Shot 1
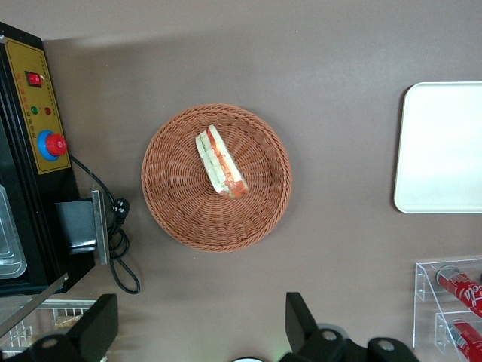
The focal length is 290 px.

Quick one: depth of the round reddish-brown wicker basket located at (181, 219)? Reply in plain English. Depth: 614 mm.
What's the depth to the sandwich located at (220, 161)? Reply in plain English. I'd estimate 528 mm.
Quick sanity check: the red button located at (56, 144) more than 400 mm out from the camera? Yes.
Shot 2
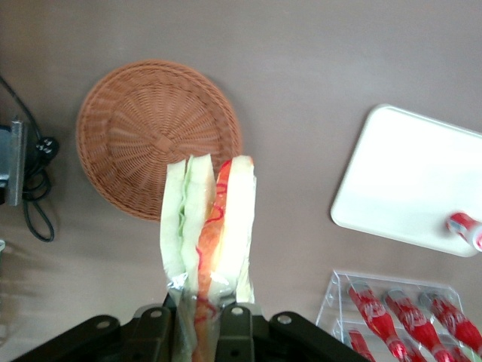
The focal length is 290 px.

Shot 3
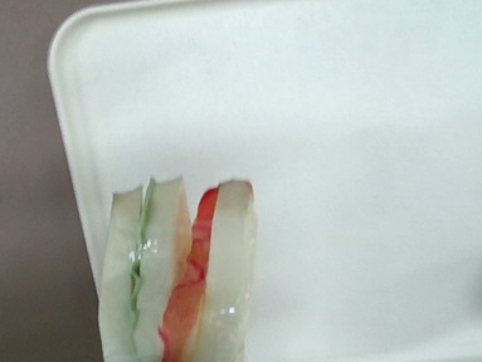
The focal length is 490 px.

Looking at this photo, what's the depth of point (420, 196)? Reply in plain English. Maybe 321 mm.
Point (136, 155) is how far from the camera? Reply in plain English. Roughly 315 mm from the viewpoint.
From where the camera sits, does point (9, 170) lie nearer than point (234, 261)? No.
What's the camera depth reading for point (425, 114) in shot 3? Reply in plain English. It's roughly 310 mm from the lens.
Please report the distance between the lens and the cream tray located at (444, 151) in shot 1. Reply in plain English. About 593 mm.
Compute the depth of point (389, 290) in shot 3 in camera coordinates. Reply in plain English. 334 mm, roughly.
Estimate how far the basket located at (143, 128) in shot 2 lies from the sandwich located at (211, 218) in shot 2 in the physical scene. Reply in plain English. It's about 455 mm.
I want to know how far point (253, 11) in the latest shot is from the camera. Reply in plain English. 298 mm, roughly.
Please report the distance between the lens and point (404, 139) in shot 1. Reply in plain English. Maybe 591 mm.
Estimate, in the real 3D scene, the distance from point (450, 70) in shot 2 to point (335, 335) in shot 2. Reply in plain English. About 623 mm, straight-line.
